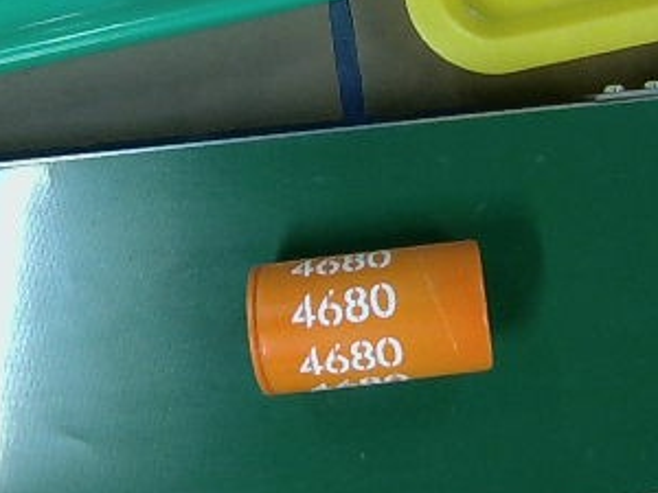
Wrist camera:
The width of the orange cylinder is 1.8 in.
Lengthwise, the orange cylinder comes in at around 3.2 in.
